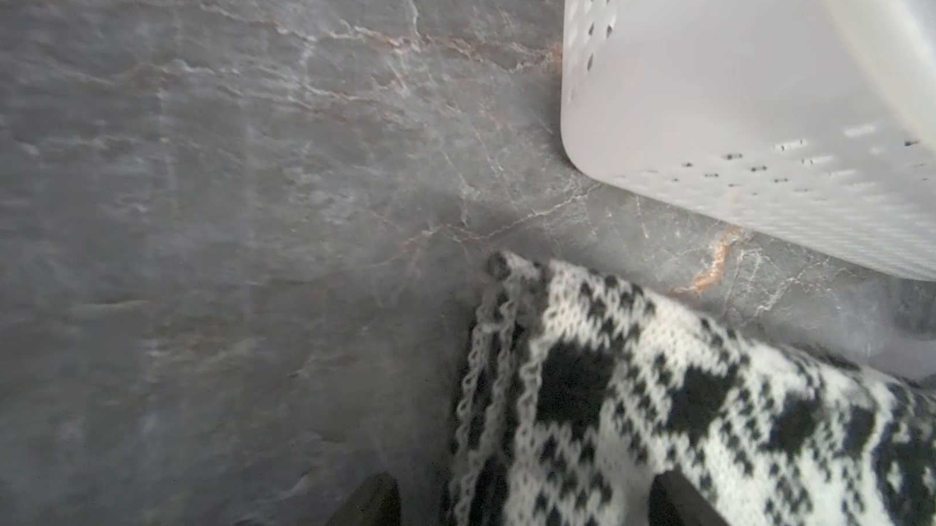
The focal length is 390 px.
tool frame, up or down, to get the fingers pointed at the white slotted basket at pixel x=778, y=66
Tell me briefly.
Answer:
The gripper should go up.
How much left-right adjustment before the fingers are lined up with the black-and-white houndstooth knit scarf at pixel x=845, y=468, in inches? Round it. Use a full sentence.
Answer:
Seen from the wrist camera, the black-and-white houndstooth knit scarf at pixel x=845, y=468 is offset from the fingertips by 4 inches right.
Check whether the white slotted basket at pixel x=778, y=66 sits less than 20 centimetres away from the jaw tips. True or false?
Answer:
true
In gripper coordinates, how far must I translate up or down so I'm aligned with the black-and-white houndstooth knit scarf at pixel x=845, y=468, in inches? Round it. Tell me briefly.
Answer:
It's 1 inch down in the gripper's frame.
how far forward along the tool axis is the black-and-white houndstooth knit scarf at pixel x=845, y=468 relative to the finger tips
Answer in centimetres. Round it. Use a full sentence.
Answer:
The along-axis distance from the fingertips to the black-and-white houndstooth knit scarf at pixel x=845, y=468 works out to 2 centimetres.
